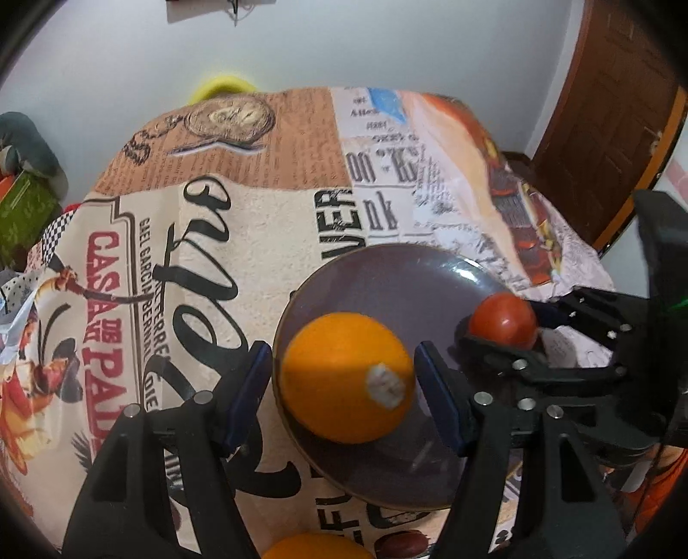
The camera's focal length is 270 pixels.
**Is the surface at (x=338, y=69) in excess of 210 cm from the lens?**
no

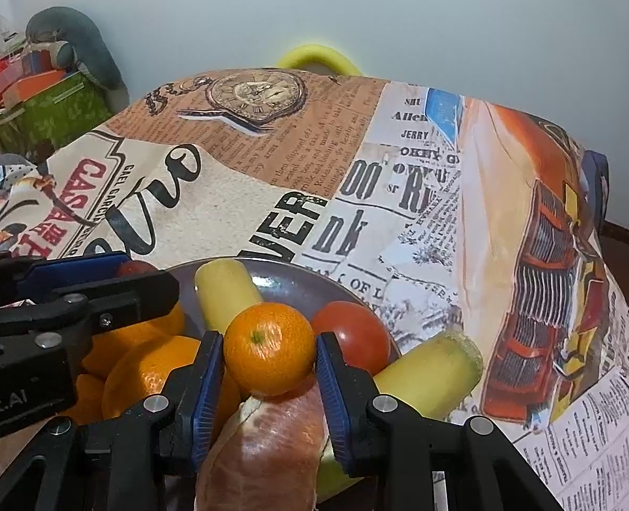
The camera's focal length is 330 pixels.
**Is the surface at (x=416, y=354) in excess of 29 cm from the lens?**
no

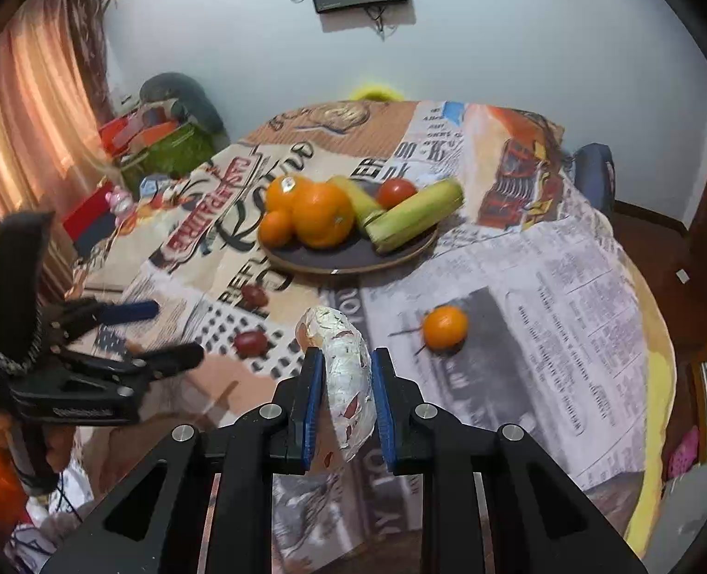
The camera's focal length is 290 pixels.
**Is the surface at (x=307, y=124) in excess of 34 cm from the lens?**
yes

